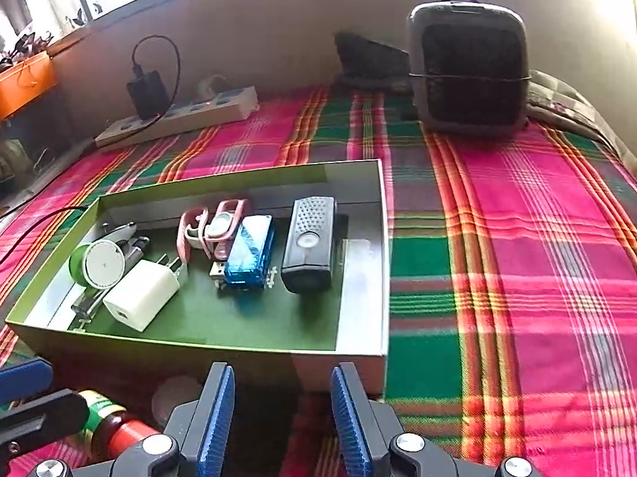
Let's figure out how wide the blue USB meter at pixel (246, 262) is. For the blue USB meter at pixel (246, 262), the width is 2.4 cm.
